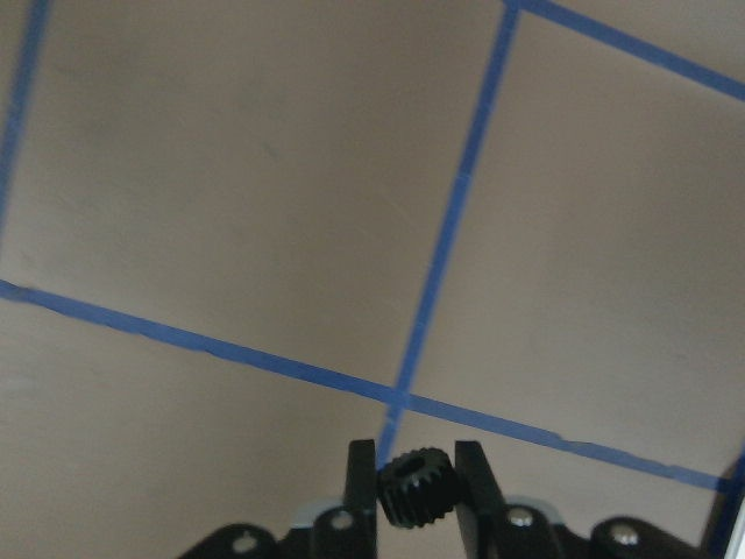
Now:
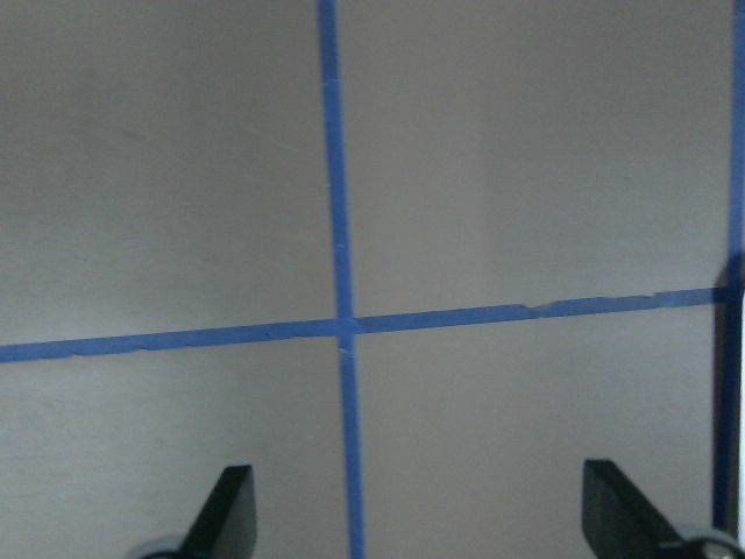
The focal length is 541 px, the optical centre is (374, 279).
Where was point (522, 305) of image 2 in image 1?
[557, 434]
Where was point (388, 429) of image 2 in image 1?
hidden
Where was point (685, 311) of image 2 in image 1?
[691, 489]
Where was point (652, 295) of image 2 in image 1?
[669, 465]
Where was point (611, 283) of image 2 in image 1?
[639, 442]
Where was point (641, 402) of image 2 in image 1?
hidden
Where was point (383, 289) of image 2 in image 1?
[443, 376]
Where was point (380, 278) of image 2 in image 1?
[443, 365]
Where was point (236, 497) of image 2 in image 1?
on the gripper
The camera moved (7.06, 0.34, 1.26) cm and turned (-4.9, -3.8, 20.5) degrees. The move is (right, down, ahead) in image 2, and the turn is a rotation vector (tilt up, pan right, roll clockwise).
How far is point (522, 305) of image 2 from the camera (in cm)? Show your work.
Match in image 1: (557, 434)
Lens distortion: small
Without the rotation = (557, 434) rotated by (4.9, 3.8, -20.5) degrees = (630, 309)
Parallax in x = 630 - 522 = 108 px
Pixels from centre = 630 - 374 = 256 px
Depth = (focal length * move right - pixels from centre * move ahead) / parallax = (541 * 7.06 - 256 * 1.26) / 108 = (3819.46 - 322.56) / 108 = 3496.9 / 108 = 32.4 cm
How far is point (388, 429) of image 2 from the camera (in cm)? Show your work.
Match in image 1: hidden, so can't triangulate
Depth by eye ~ 32.8 cm
